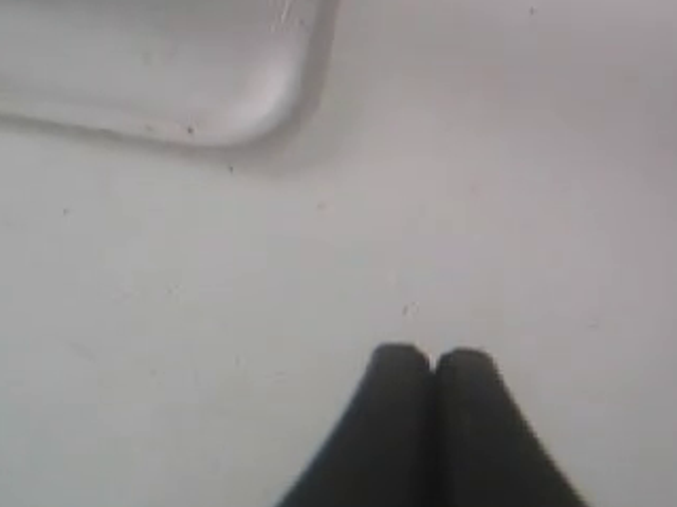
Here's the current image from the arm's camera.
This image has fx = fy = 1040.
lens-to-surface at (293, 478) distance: 34.3 centimeters
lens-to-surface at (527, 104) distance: 39.0 centimeters
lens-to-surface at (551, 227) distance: 37.5 centimeters
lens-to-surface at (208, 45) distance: 38.7 centimeters
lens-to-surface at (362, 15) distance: 39.7 centimeters
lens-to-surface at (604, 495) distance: 34.7 centimeters
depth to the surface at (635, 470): 35.0 centimeters
